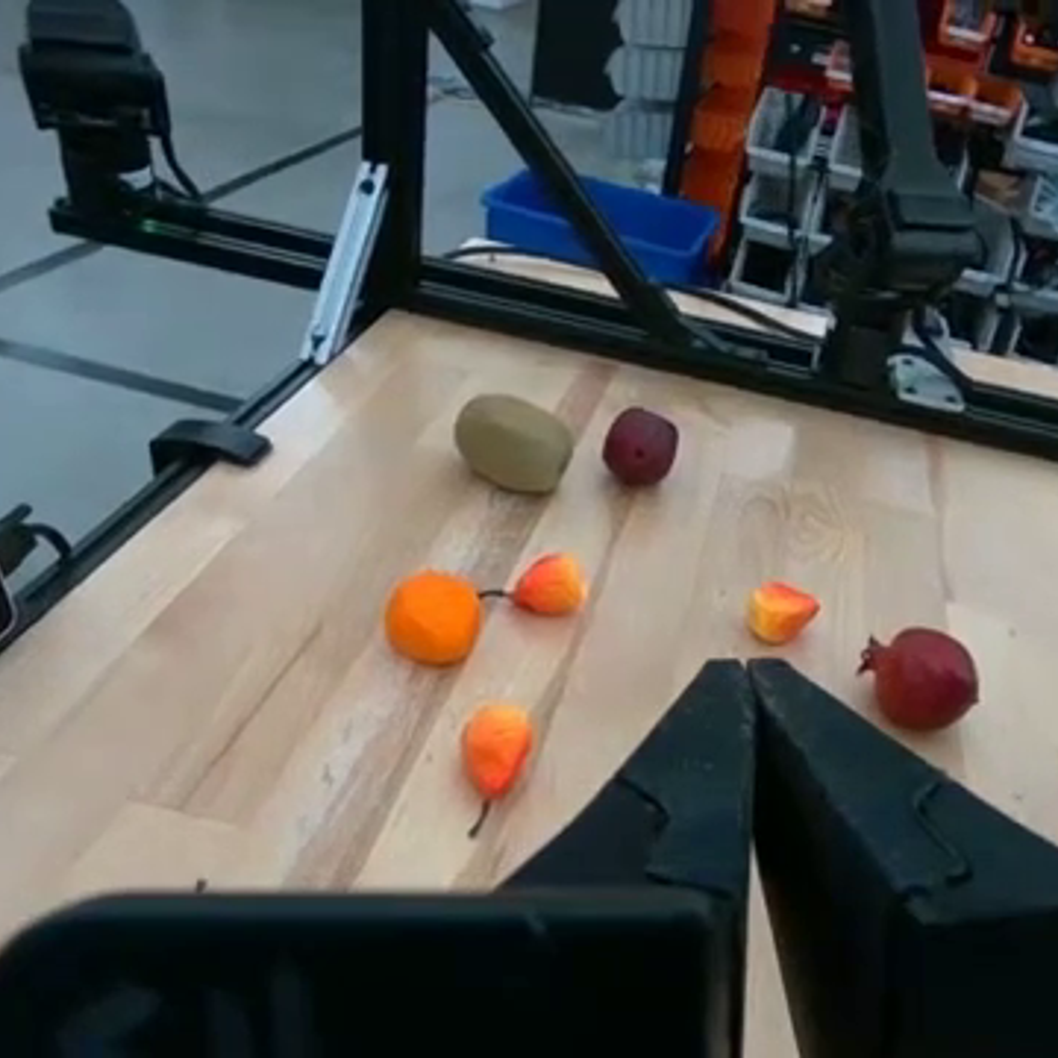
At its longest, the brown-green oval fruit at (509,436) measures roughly 7.0 cm.
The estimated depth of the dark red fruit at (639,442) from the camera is 56.5 cm.
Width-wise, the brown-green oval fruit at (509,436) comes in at 4.9 cm.
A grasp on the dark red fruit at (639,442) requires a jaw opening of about 4.2 cm.
